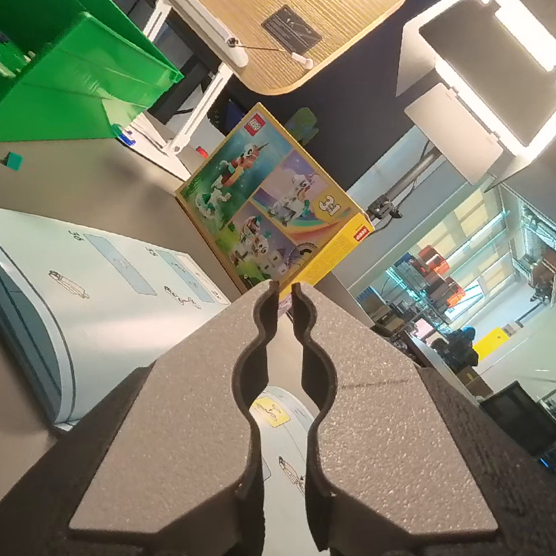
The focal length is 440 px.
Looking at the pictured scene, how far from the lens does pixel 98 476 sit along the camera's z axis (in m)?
0.07

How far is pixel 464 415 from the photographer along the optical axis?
81 millimetres

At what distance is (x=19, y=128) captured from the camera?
0.31 meters

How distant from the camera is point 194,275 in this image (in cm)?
32.9

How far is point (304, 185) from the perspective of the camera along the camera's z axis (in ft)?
1.48

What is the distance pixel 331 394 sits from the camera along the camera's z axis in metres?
0.09

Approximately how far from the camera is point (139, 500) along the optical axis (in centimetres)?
6.6

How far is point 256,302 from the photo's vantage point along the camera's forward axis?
0.393 feet

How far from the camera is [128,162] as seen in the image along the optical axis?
0.50 m
